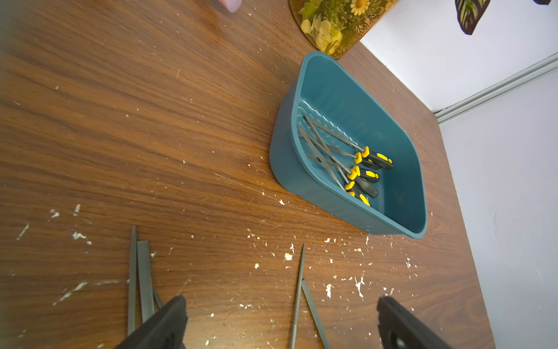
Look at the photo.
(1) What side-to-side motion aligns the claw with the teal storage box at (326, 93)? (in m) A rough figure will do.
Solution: Right: 0.07 m
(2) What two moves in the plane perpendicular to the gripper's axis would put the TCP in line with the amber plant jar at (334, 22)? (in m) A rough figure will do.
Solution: Right: 0.09 m, up: 0.17 m
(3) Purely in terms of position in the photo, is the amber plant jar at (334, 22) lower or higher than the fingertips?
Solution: Higher
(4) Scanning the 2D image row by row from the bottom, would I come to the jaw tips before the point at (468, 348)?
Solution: No
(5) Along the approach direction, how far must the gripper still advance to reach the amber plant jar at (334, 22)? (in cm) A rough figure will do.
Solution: 33 cm
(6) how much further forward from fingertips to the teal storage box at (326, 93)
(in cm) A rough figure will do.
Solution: 24 cm
